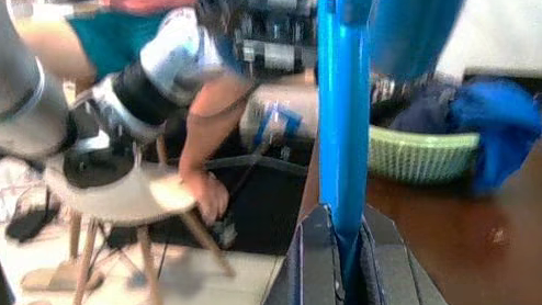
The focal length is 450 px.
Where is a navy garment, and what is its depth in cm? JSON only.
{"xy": [494, 109], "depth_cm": 58.0}
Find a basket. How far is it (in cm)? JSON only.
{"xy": [410, 158], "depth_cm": 57.9}
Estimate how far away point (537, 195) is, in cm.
57.0
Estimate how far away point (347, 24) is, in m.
0.077
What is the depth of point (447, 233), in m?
0.494
